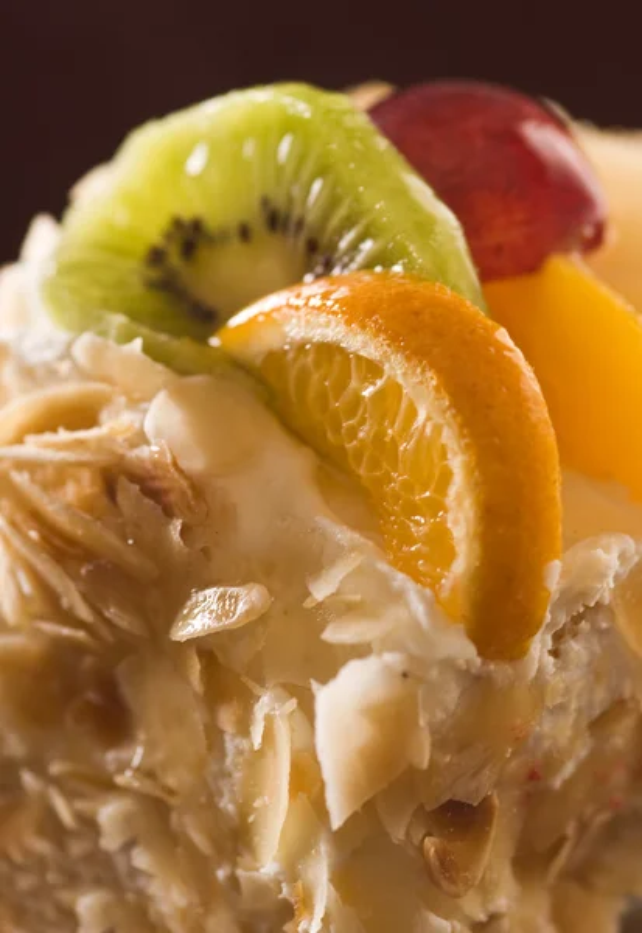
* **physical length of the red grape (cm):** 2.8
* **sensor-to-orange segment located at (422, 434) distance (cm):** 15.8
* **closest between the sliced almond located at (459, 843) and the kiwi slice located at (246, 215):** sliced almond
